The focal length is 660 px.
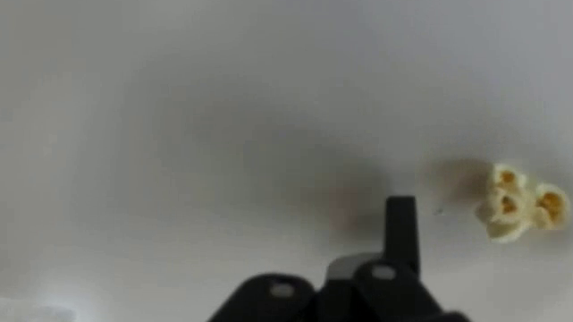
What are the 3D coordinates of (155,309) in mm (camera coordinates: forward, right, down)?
(182, -34, 40)

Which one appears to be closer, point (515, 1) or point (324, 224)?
point (515, 1)

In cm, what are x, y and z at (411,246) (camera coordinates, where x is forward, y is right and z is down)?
(13.5, 2.6, 1.8)

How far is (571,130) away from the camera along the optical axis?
157 mm

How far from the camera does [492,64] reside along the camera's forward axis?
0.154 meters

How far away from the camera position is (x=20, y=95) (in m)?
0.166

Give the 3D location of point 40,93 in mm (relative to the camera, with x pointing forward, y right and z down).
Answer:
(165, -57, -16)

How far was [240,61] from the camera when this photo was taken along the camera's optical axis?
0.159m

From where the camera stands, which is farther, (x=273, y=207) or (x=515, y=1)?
(x=273, y=207)

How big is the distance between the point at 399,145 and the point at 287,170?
1.13 inches

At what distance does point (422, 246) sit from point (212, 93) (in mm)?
66

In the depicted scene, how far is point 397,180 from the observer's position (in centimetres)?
16.5

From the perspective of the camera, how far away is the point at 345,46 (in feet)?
0.510

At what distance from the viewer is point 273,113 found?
0.532 feet

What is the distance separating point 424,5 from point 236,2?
4.3cm

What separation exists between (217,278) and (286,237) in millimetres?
22

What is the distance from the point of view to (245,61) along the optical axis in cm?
15.9

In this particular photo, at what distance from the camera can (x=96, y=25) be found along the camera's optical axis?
0.159 m

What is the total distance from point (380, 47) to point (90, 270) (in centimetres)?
9.4
